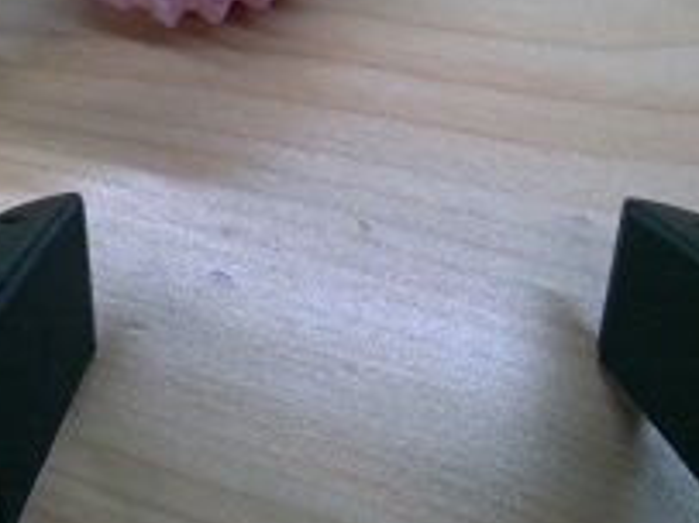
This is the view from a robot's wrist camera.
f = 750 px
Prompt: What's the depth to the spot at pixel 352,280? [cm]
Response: 11 centimetres.

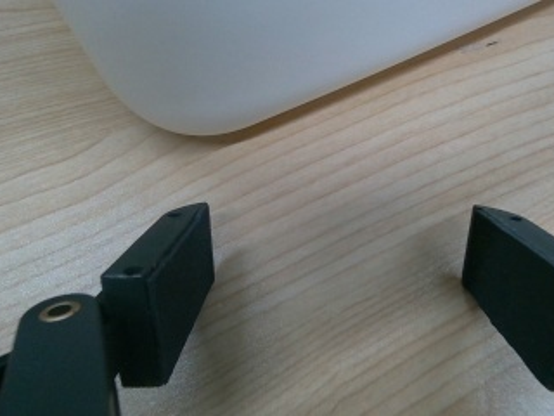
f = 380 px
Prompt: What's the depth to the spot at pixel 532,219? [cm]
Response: 11 centimetres.

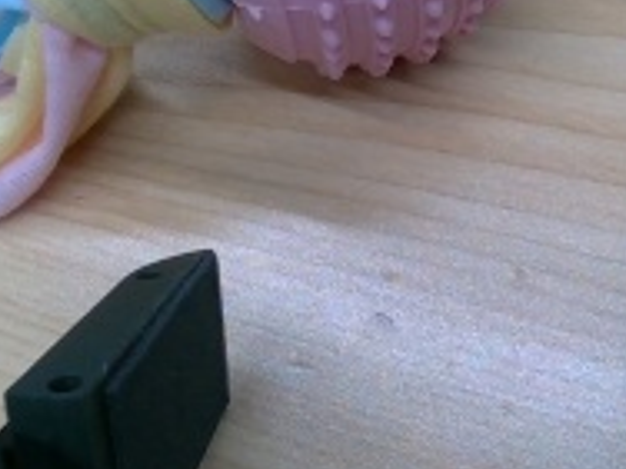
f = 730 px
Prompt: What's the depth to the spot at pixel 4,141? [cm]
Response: 12 centimetres.

